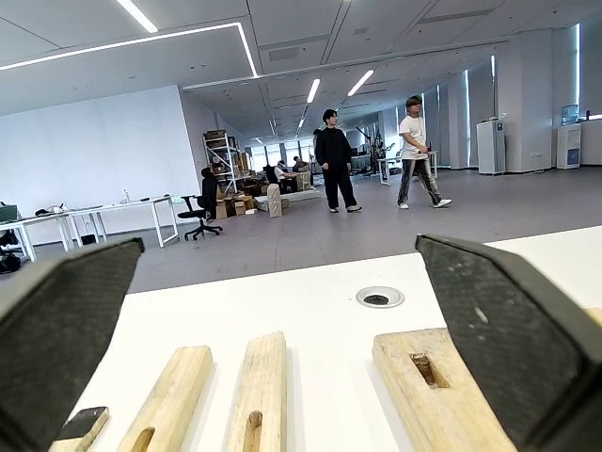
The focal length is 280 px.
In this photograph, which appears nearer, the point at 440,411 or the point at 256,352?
the point at 440,411

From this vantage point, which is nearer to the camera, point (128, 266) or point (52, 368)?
point (52, 368)

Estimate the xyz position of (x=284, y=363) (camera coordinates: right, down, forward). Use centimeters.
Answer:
(-1.6, 11.4, 26.2)

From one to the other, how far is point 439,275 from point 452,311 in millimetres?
10

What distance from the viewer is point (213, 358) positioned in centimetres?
30.2

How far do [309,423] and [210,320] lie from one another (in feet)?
0.78

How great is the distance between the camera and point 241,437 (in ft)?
0.63

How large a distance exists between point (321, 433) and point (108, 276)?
0.19 metres

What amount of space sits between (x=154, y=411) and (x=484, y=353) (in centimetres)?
25.1

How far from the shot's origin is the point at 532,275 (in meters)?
0.06

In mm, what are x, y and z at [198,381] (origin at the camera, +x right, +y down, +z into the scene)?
(-93, 129, 258)

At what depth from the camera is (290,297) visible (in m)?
0.45

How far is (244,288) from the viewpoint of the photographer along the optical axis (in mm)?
517

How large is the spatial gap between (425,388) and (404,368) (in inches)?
0.93

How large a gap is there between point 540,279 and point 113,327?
102 millimetres

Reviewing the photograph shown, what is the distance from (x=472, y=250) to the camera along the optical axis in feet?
0.22

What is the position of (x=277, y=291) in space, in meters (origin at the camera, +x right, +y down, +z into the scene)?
(-0.040, 0.088, 0.479)

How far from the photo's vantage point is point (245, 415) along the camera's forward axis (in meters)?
0.21

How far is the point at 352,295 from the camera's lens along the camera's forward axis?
1.407 ft

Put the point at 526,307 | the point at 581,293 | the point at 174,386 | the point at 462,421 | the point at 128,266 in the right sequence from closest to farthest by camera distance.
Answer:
the point at 526,307, the point at 128,266, the point at 462,421, the point at 174,386, the point at 581,293

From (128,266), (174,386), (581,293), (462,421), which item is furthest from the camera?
(581,293)

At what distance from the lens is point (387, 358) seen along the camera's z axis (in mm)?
240

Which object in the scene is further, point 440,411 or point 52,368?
point 440,411
